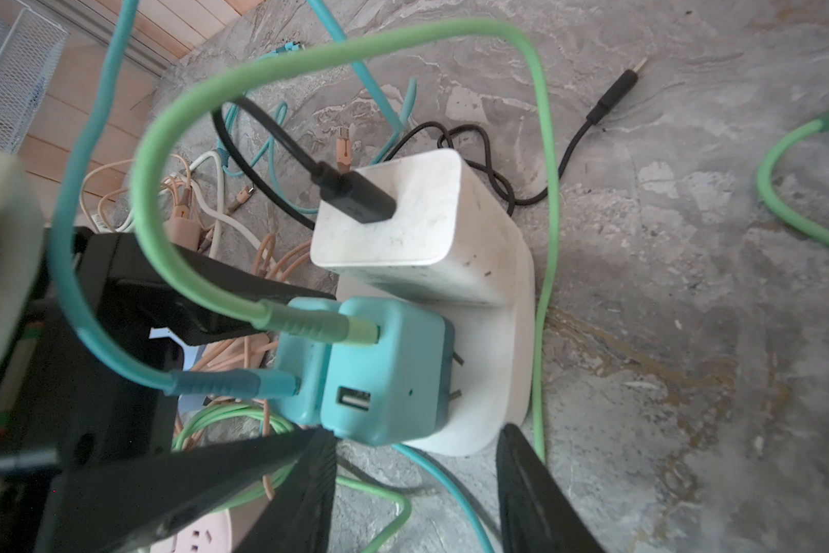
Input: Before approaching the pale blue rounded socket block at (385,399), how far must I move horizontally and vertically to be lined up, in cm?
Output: Left 0.5 cm; up 0.8 cm
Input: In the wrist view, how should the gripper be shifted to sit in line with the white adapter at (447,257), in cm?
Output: Right 1.1 cm; up 4.7 cm
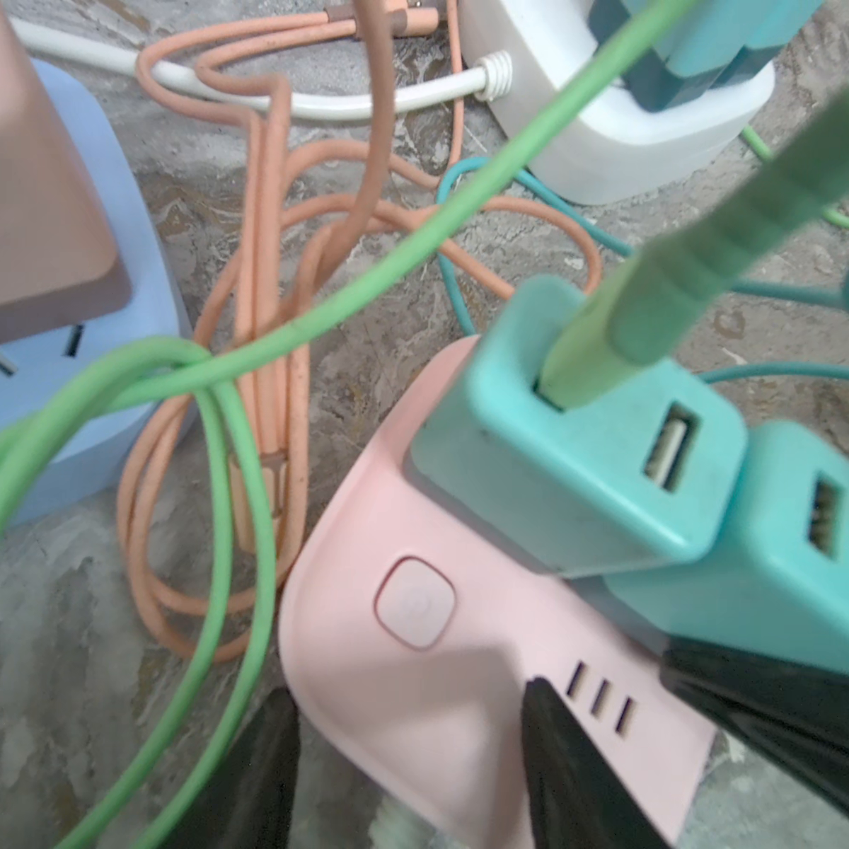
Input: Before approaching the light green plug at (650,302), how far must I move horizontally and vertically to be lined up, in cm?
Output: Right 2.6 cm; up 7.7 cm
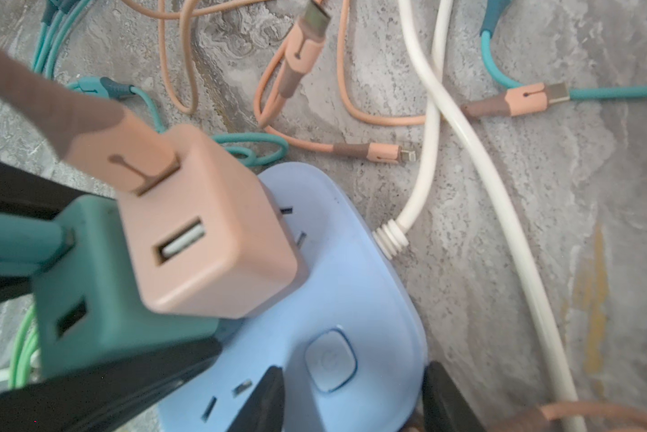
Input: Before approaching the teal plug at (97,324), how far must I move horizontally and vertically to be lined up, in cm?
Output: Left 5.4 cm; up 3.6 cm
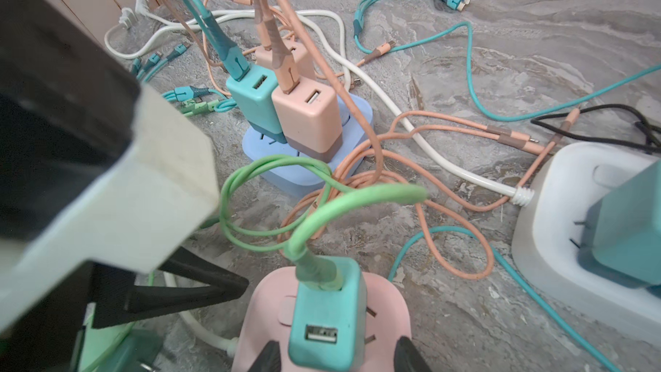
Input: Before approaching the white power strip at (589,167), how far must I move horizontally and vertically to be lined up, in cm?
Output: Right 16.4 cm; up 4.2 cm
